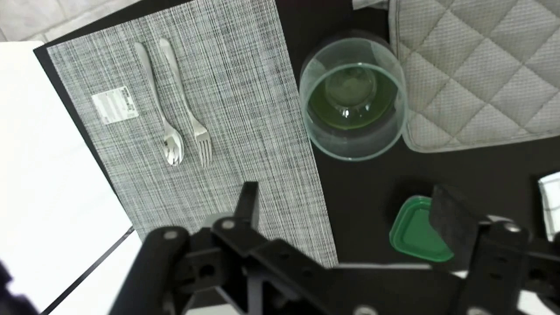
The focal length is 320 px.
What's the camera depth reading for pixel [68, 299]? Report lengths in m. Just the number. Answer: 0.861
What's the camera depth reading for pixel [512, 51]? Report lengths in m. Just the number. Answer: 0.355
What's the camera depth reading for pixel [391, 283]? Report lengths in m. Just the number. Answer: 0.089
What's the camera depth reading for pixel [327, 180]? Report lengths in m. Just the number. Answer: 0.460
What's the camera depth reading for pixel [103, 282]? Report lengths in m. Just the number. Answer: 0.962
